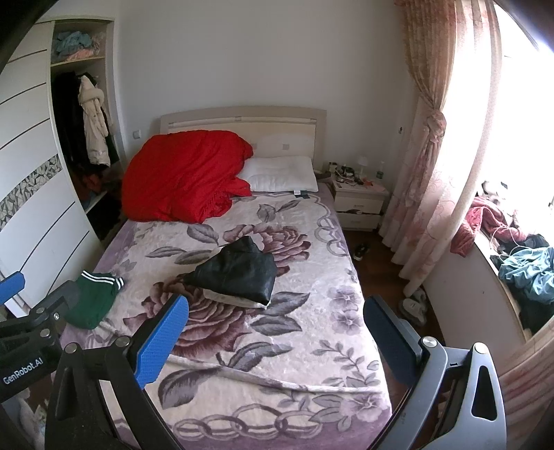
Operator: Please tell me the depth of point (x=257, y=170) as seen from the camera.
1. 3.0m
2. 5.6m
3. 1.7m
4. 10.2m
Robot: 3.
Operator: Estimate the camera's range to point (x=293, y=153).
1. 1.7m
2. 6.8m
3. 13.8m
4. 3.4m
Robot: 1.
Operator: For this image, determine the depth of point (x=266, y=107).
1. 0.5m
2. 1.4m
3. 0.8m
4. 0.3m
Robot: 2.
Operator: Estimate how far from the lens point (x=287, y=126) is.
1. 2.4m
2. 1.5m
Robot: 2.
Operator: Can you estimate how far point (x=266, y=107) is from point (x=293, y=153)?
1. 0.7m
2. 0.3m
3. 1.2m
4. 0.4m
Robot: 4.
